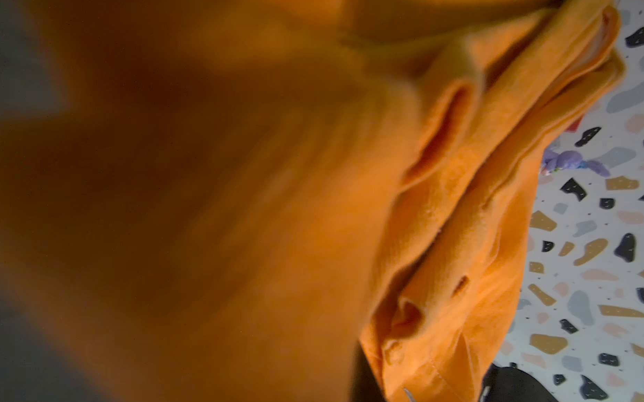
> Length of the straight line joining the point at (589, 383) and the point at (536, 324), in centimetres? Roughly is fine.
12 centimetres
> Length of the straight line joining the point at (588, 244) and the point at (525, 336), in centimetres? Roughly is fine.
23 centimetres
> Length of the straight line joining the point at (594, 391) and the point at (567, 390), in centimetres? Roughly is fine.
4 centimetres
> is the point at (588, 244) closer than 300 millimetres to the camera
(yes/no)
No.
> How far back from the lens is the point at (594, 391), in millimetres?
About 457 millimetres.
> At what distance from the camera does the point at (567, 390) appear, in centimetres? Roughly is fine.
Looks like 48 centimetres.
